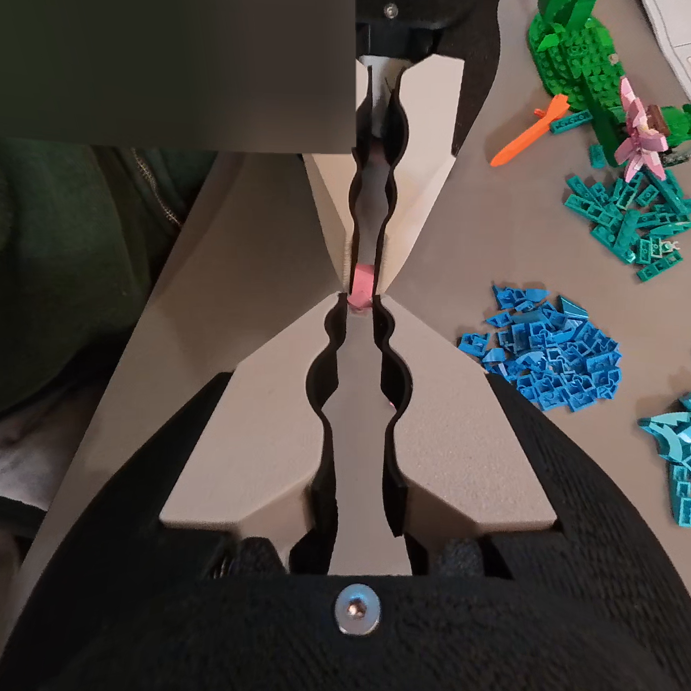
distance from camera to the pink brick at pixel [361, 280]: 160 millimeters
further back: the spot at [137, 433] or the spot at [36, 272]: the spot at [137, 433]
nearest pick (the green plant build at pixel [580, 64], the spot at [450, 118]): the spot at [450, 118]
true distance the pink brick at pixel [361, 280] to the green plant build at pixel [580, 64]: 267 millimeters
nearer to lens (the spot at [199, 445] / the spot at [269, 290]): the spot at [199, 445]
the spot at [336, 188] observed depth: 157 millimeters
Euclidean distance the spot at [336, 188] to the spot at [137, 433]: 171 millimeters
